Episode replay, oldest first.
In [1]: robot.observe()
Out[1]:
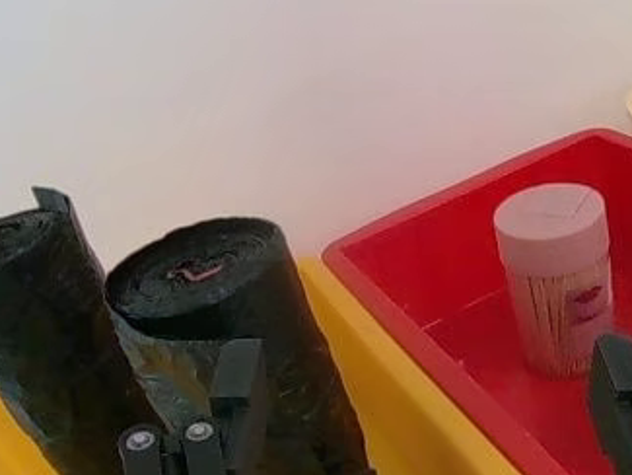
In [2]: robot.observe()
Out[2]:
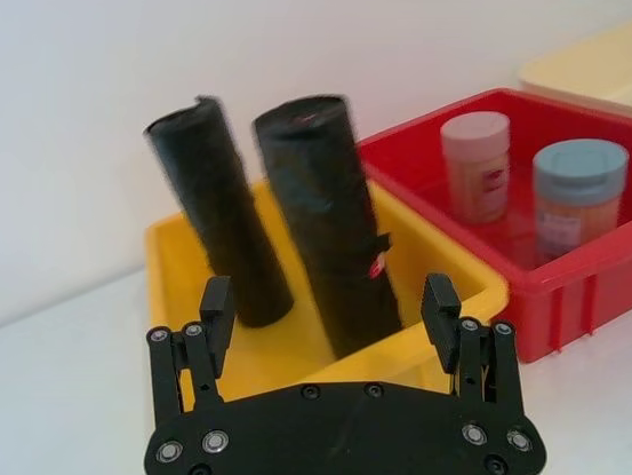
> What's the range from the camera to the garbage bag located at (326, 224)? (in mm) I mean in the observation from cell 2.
Looks like 216 mm.
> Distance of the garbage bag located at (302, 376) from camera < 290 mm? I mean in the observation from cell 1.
yes
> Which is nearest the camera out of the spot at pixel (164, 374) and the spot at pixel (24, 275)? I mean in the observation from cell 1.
The spot at pixel (164, 374), by the look of it.
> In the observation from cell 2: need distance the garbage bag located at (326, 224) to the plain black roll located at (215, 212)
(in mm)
Estimated: 91 mm.
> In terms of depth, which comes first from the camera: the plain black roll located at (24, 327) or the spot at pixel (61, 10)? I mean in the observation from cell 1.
The plain black roll located at (24, 327) is closer.
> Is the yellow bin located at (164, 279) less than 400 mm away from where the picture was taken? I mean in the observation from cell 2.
yes
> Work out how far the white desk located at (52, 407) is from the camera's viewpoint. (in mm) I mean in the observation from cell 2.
325 mm, roughly.
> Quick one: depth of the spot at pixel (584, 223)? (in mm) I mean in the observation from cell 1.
Approximately 310 mm.
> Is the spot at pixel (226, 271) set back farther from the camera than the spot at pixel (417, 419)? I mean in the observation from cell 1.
no
